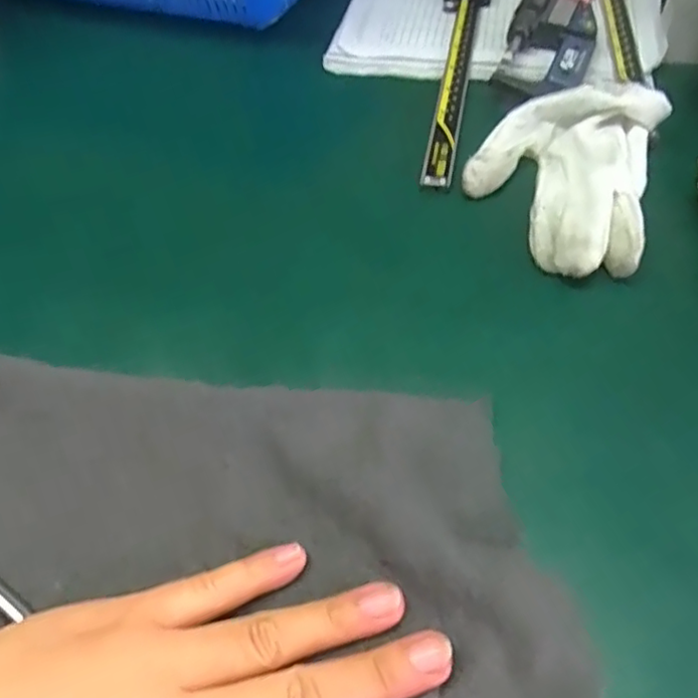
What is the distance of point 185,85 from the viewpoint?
1.566 ft

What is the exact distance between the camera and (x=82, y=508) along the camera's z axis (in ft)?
0.744

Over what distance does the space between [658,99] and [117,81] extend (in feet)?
1.270

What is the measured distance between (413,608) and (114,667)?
0.093m

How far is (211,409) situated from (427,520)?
0.309ft

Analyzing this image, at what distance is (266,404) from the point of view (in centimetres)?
23.7

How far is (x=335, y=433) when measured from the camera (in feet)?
0.750

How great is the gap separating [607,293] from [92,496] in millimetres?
239

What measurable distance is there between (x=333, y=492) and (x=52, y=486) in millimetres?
108

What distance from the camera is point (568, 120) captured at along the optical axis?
1.099ft

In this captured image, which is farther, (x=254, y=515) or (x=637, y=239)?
(x=637, y=239)

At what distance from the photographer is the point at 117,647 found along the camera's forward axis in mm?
176

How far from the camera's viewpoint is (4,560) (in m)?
0.215

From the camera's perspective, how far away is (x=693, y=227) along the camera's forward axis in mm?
300

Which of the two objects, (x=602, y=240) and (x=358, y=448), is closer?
(x=358, y=448)

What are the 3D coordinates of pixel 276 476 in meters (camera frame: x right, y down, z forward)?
(-0.027, 0.048, 0.226)

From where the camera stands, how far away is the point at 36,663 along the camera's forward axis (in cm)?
16.9

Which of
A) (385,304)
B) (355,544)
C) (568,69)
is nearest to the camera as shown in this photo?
(355,544)

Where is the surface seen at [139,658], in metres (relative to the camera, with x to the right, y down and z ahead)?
(-0.060, 0.089, 0.174)

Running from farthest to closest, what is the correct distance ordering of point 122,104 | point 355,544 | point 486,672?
point 122,104
point 355,544
point 486,672

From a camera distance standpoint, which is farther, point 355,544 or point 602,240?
point 602,240

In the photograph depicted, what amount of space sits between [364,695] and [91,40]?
1.575ft

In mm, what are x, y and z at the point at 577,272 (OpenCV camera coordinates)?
(104, -35, 275)
